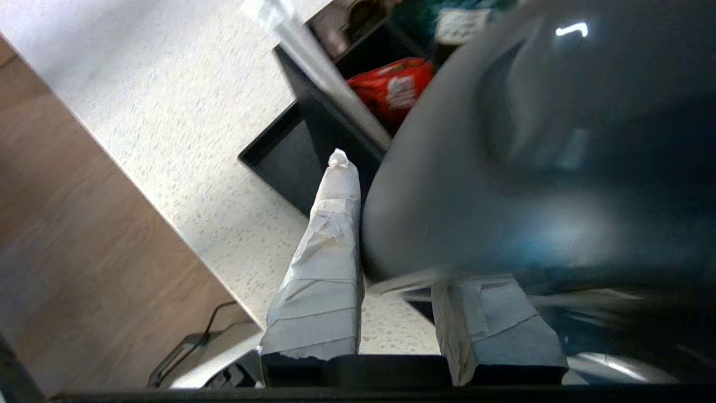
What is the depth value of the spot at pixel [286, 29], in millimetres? 246 mm from the camera.
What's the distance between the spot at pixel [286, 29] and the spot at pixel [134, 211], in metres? Around 1.137 m, point to point.
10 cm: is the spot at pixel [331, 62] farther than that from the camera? yes
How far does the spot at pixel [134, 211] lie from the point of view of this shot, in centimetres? Roughly 115.4 cm from the viewpoint.
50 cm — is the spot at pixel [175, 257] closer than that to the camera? no
